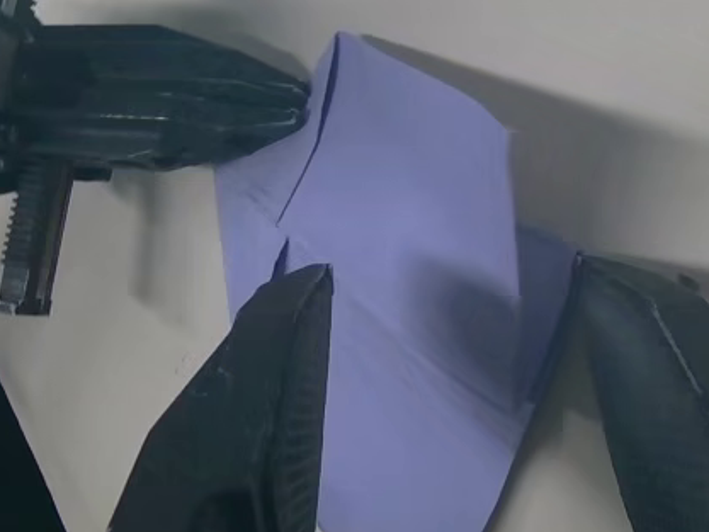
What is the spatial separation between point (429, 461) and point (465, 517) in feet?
0.034

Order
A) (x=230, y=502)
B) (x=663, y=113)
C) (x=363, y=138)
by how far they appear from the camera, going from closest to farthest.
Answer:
(x=230, y=502) → (x=663, y=113) → (x=363, y=138)

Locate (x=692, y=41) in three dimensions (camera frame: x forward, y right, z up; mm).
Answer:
(91, 49, 32)

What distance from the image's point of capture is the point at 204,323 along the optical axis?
184mm

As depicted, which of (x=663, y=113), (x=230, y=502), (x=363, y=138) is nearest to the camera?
(x=230, y=502)

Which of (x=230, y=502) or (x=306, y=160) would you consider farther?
(x=306, y=160)

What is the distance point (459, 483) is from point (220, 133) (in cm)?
9.3

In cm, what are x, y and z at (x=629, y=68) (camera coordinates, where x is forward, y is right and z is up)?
(9.7, 4.2, 3.0)

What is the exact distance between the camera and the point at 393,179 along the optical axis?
0.126 meters

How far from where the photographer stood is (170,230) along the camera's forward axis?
0.199m

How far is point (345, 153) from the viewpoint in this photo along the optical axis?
138mm

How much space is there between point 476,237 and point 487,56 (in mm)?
35

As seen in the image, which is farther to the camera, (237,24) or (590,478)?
(237,24)

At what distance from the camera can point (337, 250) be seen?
13.9 centimetres

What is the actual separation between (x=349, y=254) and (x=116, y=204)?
116 millimetres

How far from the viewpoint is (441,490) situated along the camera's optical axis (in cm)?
11.3

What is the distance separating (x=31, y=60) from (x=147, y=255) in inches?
2.58

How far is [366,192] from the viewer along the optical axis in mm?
134

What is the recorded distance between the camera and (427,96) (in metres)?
0.120

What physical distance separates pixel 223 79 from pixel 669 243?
10.4cm

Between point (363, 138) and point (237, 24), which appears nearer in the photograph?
point (363, 138)

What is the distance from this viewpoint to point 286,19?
16.5 cm

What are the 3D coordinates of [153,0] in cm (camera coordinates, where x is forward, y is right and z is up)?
(21.3, -6.5, 8.6)
